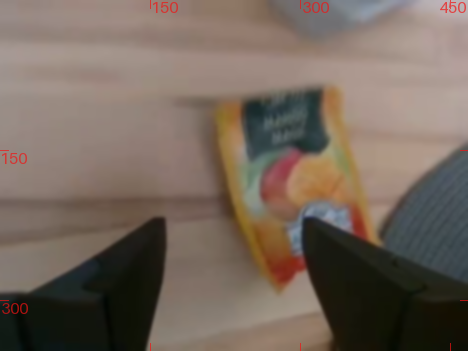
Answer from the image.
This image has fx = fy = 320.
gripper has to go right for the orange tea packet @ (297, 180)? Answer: Yes
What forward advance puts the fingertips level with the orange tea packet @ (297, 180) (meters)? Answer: Approximately 0.031 m
